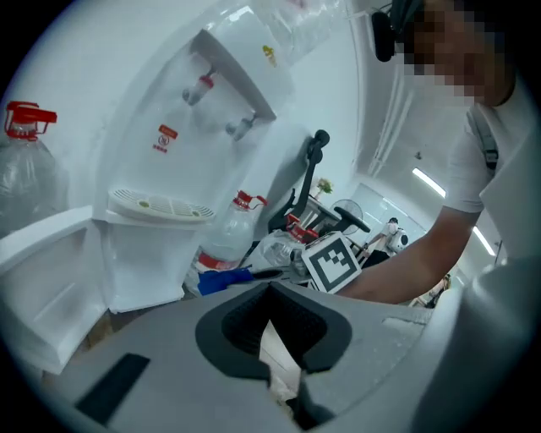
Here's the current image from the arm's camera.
pixel (332, 263) range from camera: 5.6 inches
pixel (351, 123) range from camera: 52.4 inches
pixel (337, 120) range from camera: 41.6 inches
pixel (285, 278) range from camera: 6.6 inches
